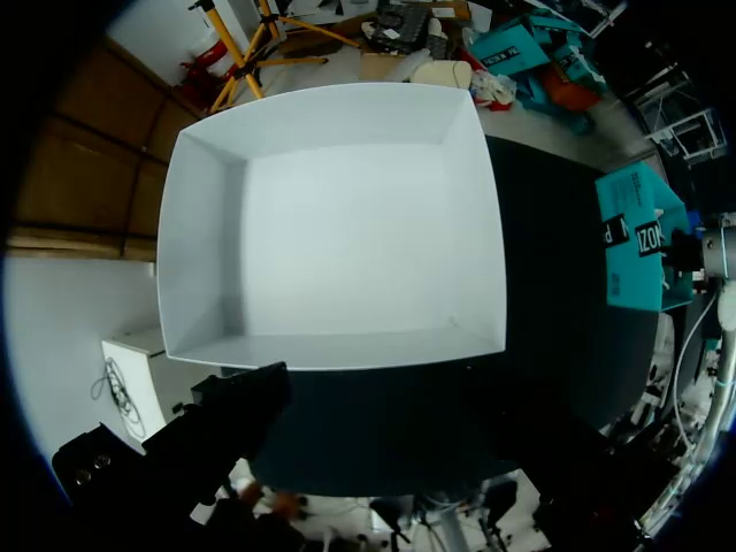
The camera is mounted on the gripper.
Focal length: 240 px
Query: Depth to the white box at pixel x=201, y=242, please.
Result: 28.8 centimetres
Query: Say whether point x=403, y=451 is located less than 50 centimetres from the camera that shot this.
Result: yes
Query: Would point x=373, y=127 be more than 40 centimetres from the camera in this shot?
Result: no
